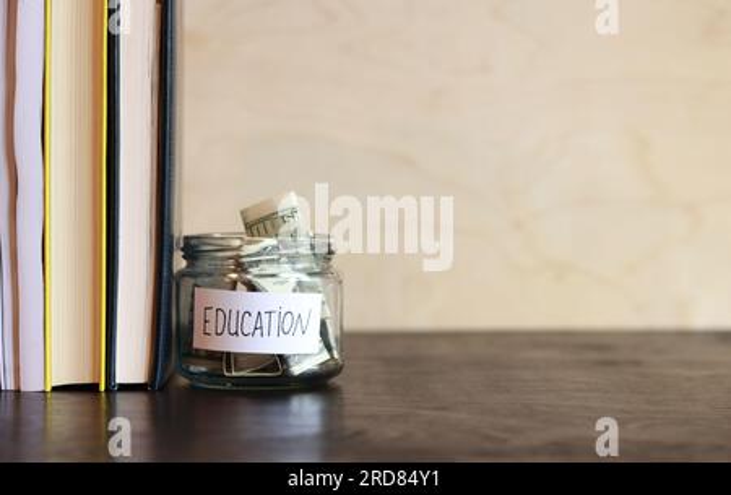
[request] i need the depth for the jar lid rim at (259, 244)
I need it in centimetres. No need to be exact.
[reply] It's about 76 centimetres away.
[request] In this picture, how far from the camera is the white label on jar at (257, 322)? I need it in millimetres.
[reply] 742 millimetres.
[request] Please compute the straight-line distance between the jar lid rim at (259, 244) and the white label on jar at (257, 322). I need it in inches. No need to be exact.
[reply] Roughly 2 inches.
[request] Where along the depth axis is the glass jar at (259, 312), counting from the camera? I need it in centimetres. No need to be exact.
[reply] Approximately 74 centimetres.
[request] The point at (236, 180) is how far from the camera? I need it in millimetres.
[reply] It's 1022 millimetres away.
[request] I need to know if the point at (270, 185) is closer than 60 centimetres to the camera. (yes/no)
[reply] no
